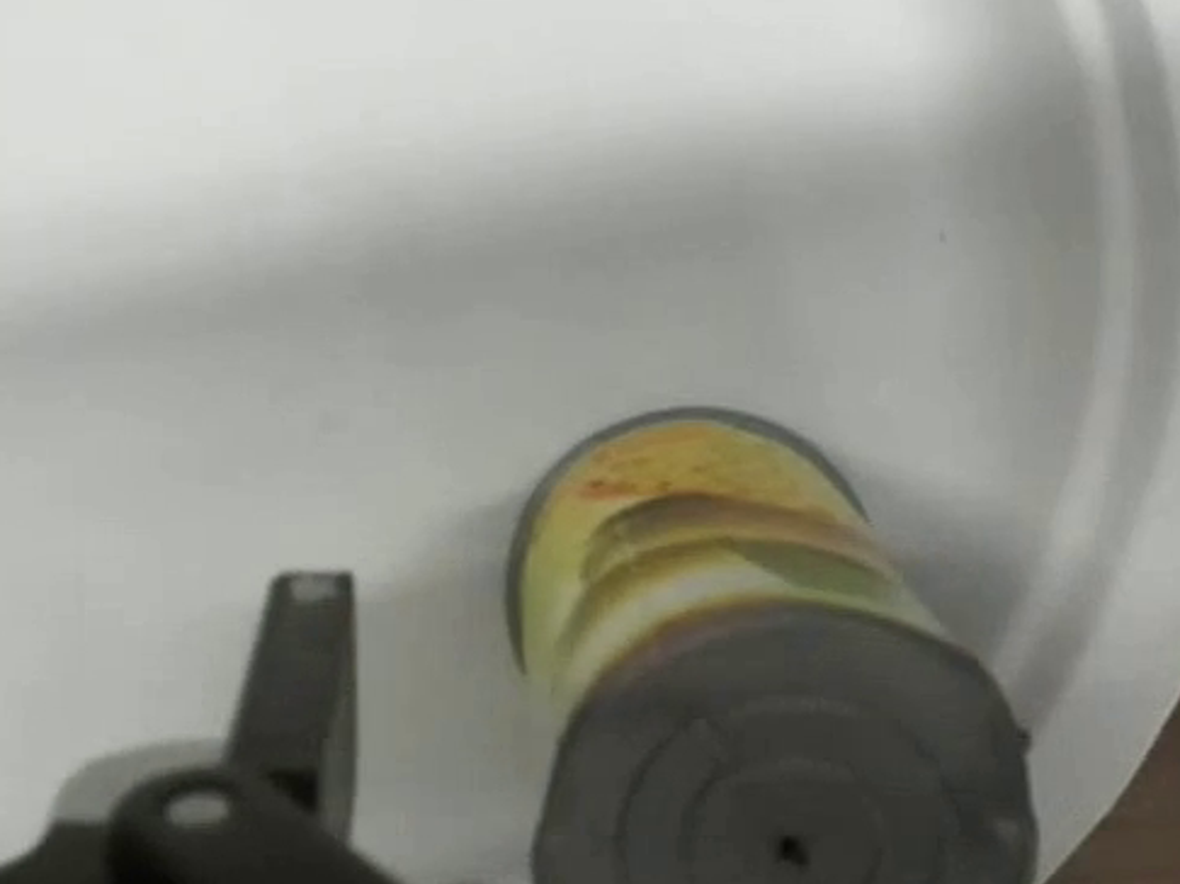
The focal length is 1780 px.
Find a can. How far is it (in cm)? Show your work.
Location: (780, 865)
Endpoints: (561, 739), (1003, 697)
Span in pixels = sqrt((1003 - 561)^2 + (739 - 697)^2) = 444 px
Actual span ≈ 3.8 cm
Depth = focal length * actual span / span in pixels = 1780 * 3.8 / 444 = 15.2 cm
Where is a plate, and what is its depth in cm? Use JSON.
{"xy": [144, 20], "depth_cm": 19.5}
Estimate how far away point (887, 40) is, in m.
0.197
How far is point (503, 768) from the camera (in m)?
0.222
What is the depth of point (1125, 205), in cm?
19.2
